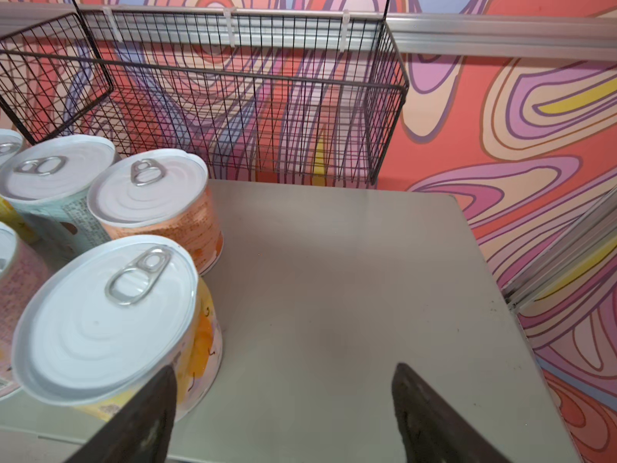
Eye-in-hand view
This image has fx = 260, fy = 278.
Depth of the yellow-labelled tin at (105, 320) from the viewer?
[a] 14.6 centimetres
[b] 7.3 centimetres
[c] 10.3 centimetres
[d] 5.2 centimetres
[c]

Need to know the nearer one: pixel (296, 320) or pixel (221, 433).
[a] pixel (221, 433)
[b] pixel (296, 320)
[a]

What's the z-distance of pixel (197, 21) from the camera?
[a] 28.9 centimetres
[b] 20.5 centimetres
[a]

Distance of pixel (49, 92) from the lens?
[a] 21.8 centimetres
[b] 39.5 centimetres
[b]

